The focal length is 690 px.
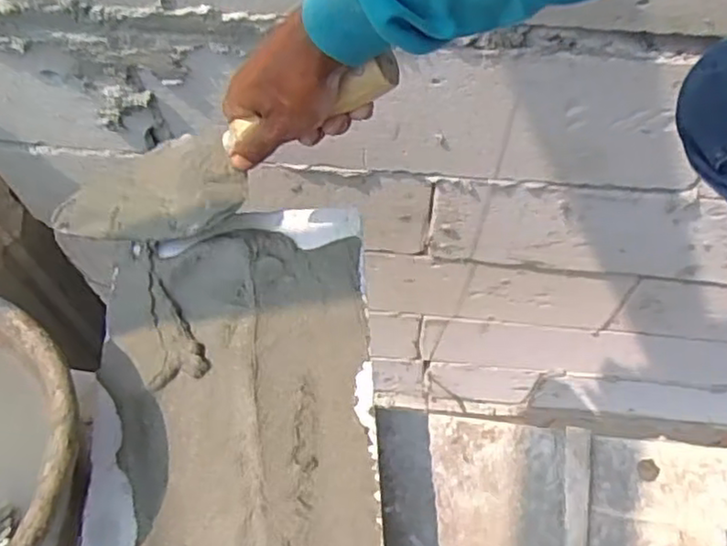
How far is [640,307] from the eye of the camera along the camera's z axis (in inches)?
40.48

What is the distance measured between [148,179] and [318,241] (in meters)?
0.145

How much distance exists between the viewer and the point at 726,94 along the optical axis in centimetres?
45.1

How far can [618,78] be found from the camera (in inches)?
24.80

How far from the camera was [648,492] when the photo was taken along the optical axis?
1.748 feet

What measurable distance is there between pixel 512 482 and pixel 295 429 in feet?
0.604

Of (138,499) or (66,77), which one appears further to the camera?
(66,77)

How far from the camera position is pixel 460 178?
79.4 cm

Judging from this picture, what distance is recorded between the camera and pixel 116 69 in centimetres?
67.6

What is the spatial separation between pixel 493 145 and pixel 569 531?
0.396 m

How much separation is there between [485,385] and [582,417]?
9.79 inches

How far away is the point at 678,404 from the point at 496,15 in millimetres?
1213

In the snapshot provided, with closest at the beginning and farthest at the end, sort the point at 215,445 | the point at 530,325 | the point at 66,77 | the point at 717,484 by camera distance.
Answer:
the point at 215,445
the point at 717,484
the point at 66,77
the point at 530,325

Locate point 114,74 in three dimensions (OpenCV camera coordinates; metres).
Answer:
(-0.246, -0.196, 0.683)

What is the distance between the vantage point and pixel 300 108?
0.409 metres

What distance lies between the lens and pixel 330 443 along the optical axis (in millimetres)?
473

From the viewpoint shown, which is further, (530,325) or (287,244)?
(530,325)

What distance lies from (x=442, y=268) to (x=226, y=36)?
484mm

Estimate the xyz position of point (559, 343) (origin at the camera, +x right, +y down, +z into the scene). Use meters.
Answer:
(0.336, 0.120, 1.180)

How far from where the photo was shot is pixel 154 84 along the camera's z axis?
69.6 centimetres

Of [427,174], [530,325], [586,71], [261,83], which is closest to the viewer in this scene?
[261,83]

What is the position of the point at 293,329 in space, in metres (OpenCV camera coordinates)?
(-0.052, 0.041, 0.509)

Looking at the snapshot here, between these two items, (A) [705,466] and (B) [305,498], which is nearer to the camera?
(B) [305,498]
